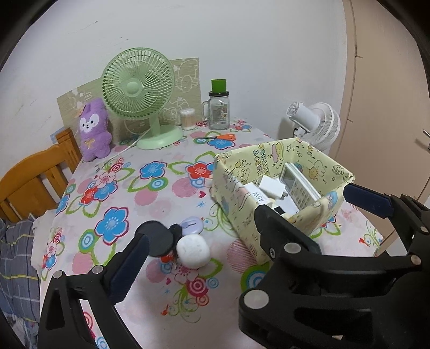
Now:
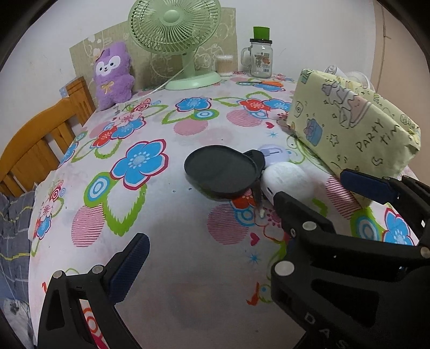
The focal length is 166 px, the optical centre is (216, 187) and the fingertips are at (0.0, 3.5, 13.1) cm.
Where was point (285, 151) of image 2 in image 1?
[202, 221]
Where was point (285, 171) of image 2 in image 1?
[189, 242]
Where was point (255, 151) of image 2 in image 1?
[176, 225]
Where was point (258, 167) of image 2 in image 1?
[175, 238]
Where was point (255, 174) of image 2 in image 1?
[172, 243]
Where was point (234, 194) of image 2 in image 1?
[157, 256]
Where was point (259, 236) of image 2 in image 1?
[171, 279]
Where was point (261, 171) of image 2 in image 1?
[178, 240]
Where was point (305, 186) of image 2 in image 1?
[200, 253]
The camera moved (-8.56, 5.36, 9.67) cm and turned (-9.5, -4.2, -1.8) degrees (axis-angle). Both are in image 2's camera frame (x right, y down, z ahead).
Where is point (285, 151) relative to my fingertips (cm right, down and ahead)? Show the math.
Same point in image 1: (202, 221)
Lens distortion: too large to triangulate
Estimated depth ≈ 17.4 cm
Right of the camera ≈ 7.8 cm
Down from the camera ≈ -4.2 cm
From the fingertips = (right, down, depth) − fingertips = (7.8, -4.2, 17.4) − (0.0, 3.5, 13.1) = (7.8, -7.7, 4.3) cm
Between the fingers? no
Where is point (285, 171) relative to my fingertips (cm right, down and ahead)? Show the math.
Same point in image 1: (189, 242)
Lens distortion: too large to triangulate
Estimated depth ≈ 14.0 cm
Right of the camera ≈ 6.2 cm
Down from the camera ≈ -1.4 cm
From the fingertips = (right, down, depth) − fingertips = (6.2, -1.4, 14.0) − (0.0, 3.5, 13.1) = (6.2, -4.9, 0.9) cm
Between the fingers? no
